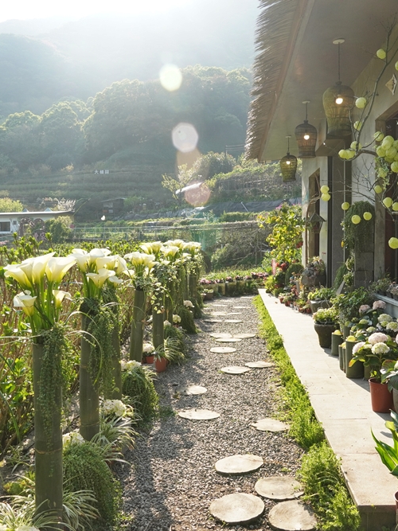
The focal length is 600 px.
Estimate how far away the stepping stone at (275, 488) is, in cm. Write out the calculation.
Edges: (254, 488), (302, 488)
Real size ≈ 25.3 cm
Size in the image = 302 - 254 = 48 px
Depth = focal length · real size / size in the image = 600 · 25.3 / 48 = 316.2 cm
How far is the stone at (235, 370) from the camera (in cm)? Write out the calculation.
Edges: (220, 370), (249, 370)
Real size ≈ 29.7 cm
Size in the image = 249 - 220 = 29 px
Depth = focal length · real size / size in the image = 600 · 29.7 / 29 = 614.5 cm
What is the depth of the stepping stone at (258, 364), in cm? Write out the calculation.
Edges: (246, 366), (272, 363)
Real size ≈ 27.2 cm
Size in the image = √((272 - 246)² + (366 - 363)²) = 26 px
Depth = focal length · real size / size in the image = 600 · 27.2 / 26 = 627.7 cm
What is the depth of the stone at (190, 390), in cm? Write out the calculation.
Edges: (173, 393), (207, 390)
Real size ≈ 29.7 cm
Size in the image = √((207 - 173)² + (393 - 390)²) = 34 px
Depth = focal length · real size / size in the image = 600 · 29.7 / 34 = 524.1 cm
